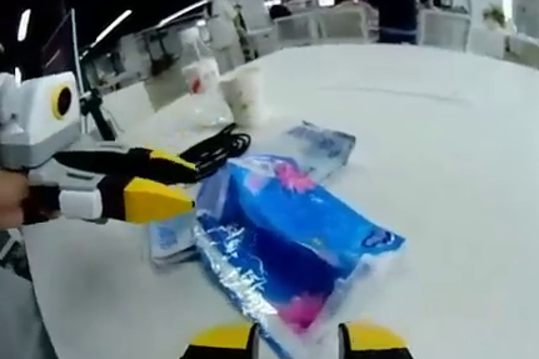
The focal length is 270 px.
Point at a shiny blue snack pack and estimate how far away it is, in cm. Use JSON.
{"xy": [284, 247], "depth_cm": 16.0}
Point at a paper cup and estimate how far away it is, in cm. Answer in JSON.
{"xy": [243, 93], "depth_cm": 34.3}
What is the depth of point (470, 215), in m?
0.182
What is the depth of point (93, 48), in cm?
321.2
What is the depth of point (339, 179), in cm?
24.8
